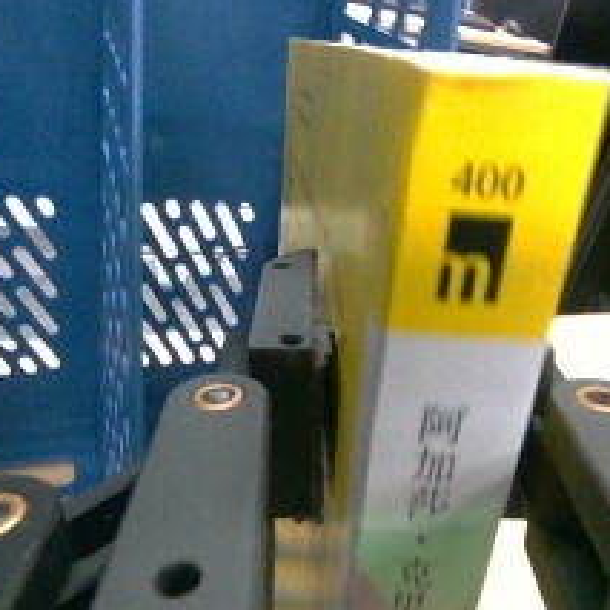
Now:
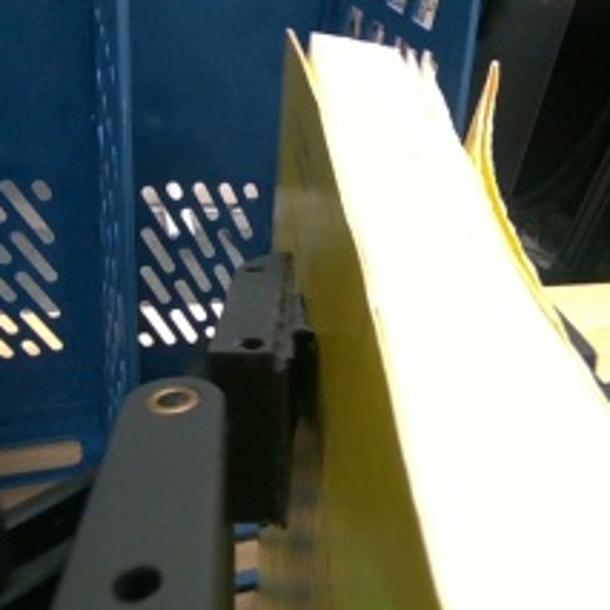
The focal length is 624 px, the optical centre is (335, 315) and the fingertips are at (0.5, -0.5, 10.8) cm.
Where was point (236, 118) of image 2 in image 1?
[235, 139]
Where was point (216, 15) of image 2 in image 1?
[218, 40]
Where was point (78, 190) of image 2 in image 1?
[80, 206]
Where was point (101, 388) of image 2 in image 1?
[97, 407]
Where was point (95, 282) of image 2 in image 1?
[95, 298]
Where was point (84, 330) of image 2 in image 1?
[81, 348]
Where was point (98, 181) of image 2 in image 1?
[101, 197]
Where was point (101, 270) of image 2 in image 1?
[103, 285]
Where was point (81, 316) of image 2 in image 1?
[79, 333]
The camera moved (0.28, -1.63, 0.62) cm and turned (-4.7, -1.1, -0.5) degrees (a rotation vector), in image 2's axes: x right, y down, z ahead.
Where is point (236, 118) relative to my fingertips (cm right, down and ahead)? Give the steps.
Same point in image 1: (235, 139)
Lens distortion: small
With the camera's turn undone = (235, 139) rotated by (4.7, 1.1, 0.5) degrees = (247, 82)
Parallax in y = 82 - 118 = -36 px
Pixels from centre = 82 - 315 = -233 px
Depth = (focal length × move down - pixels from centre × move ahead) / parallax = (624 × (-1.63) - (-233) × 0.62) / (-36) = (-1017.12 - (-144.46)) / (-36) = -872.66 / (-36) = 24.2 cm
Right of the camera = (x - centre x) × depth / focal length = (236 - 335) × 24.2 / 624 = -3.8 cm
Down from the camera = (y - centre y) × depth / focal length = (118 - 315) × 24.2 / 624 = -7.6 cm
Offset = (right, down, depth) - fingertips = (-3.8, -7.6, 24.2) - (0.5, -0.5, 10.8) = (-4.3, -7.1, 13.4) cm
Would the fingertips close on that exact spot? no
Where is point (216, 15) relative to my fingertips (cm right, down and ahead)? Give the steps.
Same point in image 1: (218, 40)
Lens distortion: small
With the camera's turn undone = (218, 40) rotated by (4.7, 1.1, 0.5) degrees = (229, -23)
Parallax in y = -23 - 15 = -38 px
Pixels from centre = -23 - 315 = -338 px
Depth = (focal length × move down - pixels from centre × move ahead) / parallax = (624 × (-1.63) - (-338) × 0.62) / (-38) = (-1017.12 - (-209.56)) / (-38) = -807.56 / (-38) = 21.3 cm
Right of the camera = (x - centre x) × depth / focal length = (216 - 335) × 21.3 / 624 = -4.1 cm
Down from the camera = (y - centre y) × depth / focal length = (15 - 315) × 21.3 / 624 = -10.2 cm
Offset = (right, down, depth) - fingertips = (-4.1, -10.2, 21.3) - (0.5, -0.5, 10.8) = (-4.6, -9.7, 10.5) cm
Would the fingertips close on that exact spot? no
